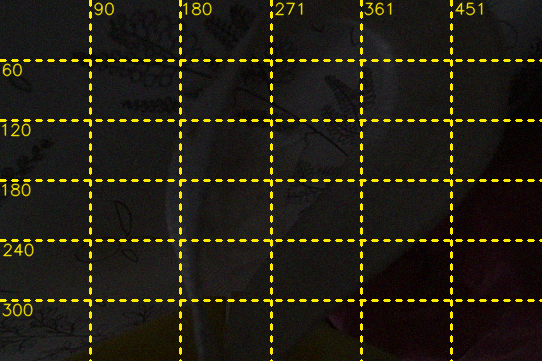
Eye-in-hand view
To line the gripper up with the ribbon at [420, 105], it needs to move 2.8 centimeters right.
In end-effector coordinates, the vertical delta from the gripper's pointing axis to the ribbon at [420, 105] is 4.9 centimeters up.
